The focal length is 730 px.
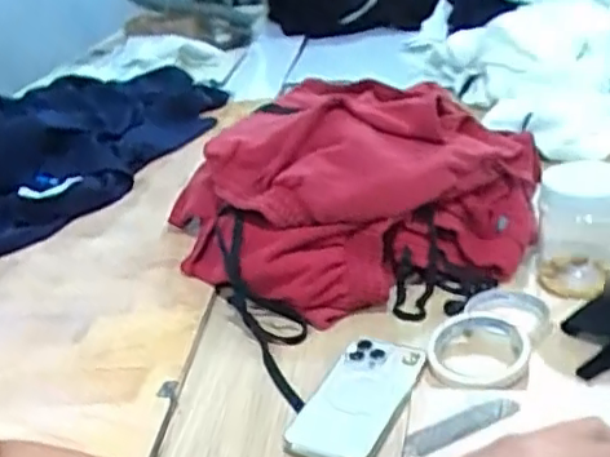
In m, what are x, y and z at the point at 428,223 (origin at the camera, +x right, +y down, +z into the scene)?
(0.135, -0.005, 0.795)

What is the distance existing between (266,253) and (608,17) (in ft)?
2.483

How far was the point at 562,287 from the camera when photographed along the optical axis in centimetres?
80.1

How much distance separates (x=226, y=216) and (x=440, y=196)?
0.236 meters

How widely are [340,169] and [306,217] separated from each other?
0.215 ft

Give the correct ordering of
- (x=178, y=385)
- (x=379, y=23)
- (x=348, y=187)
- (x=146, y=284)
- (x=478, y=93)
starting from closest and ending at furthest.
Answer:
(x=178, y=385) < (x=348, y=187) < (x=146, y=284) < (x=478, y=93) < (x=379, y=23)

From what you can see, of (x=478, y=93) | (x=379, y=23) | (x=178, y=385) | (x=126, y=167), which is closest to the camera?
(x=178, y=385)

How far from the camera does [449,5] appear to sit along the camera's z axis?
1.759 m

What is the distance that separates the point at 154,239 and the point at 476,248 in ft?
1.373

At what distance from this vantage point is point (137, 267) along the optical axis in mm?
907

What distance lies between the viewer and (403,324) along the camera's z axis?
766 mm

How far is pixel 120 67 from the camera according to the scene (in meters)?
1.687

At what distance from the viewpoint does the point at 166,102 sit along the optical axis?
4.560ft

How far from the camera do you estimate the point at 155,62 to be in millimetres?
1680

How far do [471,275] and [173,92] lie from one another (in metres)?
0.828

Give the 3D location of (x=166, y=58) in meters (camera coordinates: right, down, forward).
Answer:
(-0.315, -0.386, 1.670)

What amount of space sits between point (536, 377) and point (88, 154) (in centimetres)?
76.1

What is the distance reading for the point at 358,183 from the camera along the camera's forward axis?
78.5cm

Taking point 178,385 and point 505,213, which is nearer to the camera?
point 178,385

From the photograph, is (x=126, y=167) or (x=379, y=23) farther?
(x=379, y=23)

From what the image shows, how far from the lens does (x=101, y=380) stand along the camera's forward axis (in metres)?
0.727

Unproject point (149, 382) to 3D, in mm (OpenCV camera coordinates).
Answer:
(-148, 147, 699)

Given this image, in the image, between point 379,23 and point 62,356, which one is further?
point 379,23
